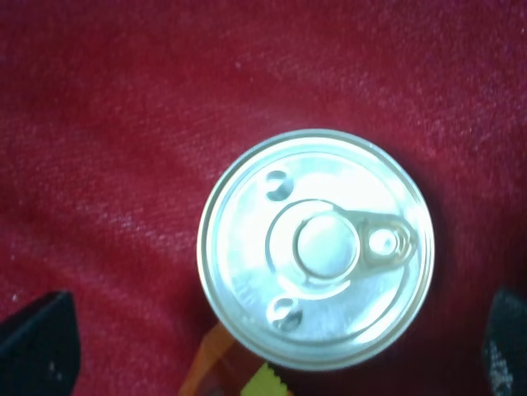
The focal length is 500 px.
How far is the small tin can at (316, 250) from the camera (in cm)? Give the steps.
Real size ≈ 6.7 cm
Edge pixels: (231, 165), (400, 334)
Apparent size = √((400 − 231)² + (334 − 165)²) = 239 px
Depth = focal length × real size ÷ apparent size = 500 × 6.7 ÷ 239 = 14.0 cm
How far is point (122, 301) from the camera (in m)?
0.176
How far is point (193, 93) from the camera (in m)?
0.180
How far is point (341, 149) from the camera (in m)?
0.142
